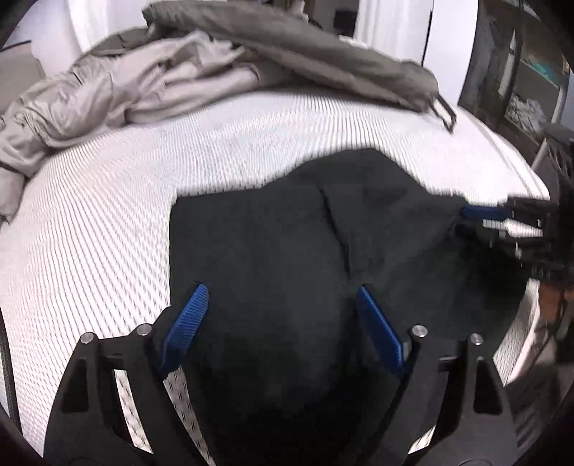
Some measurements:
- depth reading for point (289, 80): 584 mm.
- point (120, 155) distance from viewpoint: 341 mm.
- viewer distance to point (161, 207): 254 mm.
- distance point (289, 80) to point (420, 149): 454 mm.
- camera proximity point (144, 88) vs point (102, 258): Point (102, 258).
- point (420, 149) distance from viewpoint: 369 mm.
